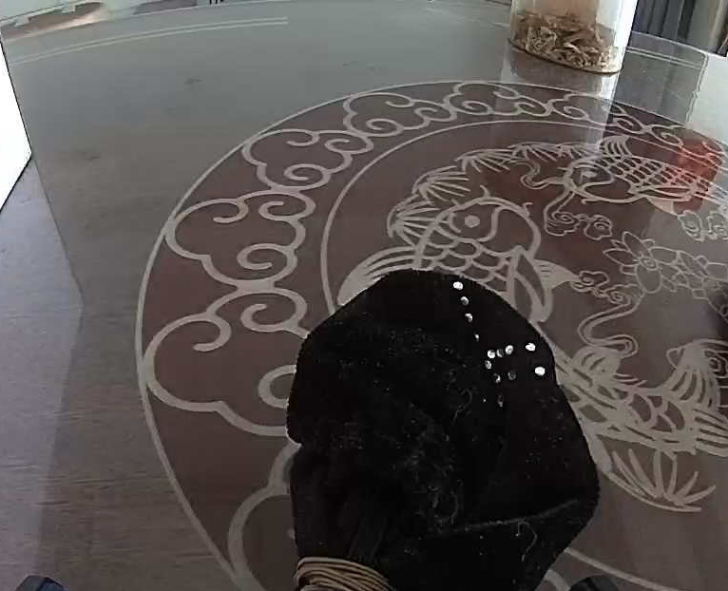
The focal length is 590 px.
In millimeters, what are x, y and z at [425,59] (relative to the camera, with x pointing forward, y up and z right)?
(338, 145, 39)

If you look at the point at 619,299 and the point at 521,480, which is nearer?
the point at 521,480

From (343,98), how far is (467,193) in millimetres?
99

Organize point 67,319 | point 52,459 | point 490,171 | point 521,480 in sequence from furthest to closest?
1. point 490,171
2. point 67,319
3. point 52,459
4. point 521,480

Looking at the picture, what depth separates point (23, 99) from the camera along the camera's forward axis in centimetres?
30.6

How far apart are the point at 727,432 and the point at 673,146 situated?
0.639ft

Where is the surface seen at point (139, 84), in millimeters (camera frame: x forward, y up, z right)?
(307, 127, -124)

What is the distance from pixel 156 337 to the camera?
0.160m

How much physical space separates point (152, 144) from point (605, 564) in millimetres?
238

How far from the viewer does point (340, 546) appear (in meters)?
0.091

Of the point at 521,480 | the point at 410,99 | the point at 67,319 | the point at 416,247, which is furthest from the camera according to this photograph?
the point at 410,99

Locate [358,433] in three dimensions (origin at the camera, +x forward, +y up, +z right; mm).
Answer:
(96, -23, -1)

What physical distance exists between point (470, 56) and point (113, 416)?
31.1cm

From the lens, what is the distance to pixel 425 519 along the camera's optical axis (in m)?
0.088

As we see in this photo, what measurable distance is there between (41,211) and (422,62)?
22.9 centimetres

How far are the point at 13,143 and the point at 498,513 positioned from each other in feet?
0.803

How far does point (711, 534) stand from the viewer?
0.122 m

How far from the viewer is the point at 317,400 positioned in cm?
10.4

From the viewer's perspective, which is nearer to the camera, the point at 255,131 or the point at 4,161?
the point at 4,161

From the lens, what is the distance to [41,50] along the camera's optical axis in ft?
1.262

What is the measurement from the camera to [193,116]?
268 mm

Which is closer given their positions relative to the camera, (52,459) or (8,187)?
(52,459)

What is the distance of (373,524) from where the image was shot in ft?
0.301
